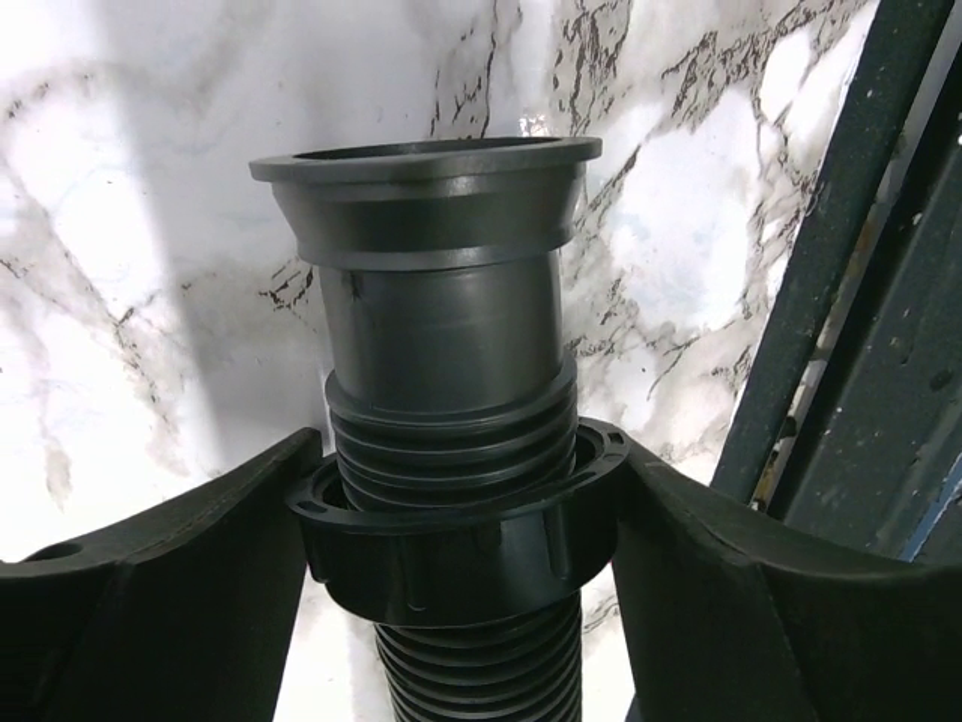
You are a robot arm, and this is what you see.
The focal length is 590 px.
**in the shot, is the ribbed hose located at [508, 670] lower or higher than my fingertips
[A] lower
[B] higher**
[A]

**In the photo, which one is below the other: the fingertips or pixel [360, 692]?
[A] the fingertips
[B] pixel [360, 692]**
[B]

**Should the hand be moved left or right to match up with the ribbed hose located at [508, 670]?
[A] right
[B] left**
[A]

